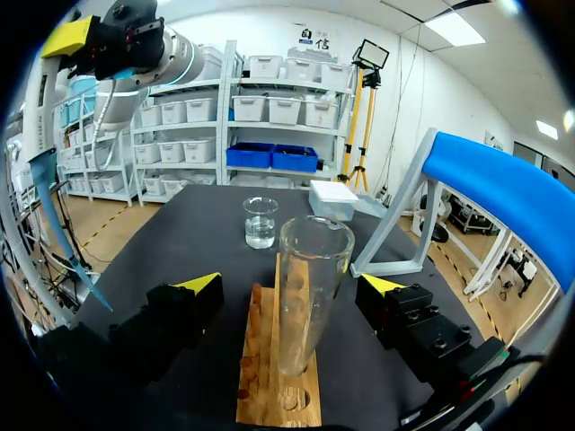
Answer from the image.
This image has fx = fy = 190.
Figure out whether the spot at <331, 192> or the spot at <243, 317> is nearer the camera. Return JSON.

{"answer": "spot at <243, 317>"}

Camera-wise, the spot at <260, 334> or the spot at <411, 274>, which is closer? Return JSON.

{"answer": "spot at <260, 334>"}

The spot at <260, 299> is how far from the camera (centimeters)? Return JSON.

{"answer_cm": 19.5}

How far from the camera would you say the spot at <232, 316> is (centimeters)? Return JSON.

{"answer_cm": 21.9}

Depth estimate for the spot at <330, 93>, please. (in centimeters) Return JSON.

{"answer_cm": 130.3}

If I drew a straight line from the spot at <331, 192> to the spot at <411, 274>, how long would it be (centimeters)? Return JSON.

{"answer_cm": 28.4}

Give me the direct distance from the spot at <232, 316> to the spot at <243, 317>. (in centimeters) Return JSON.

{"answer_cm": 1.6}

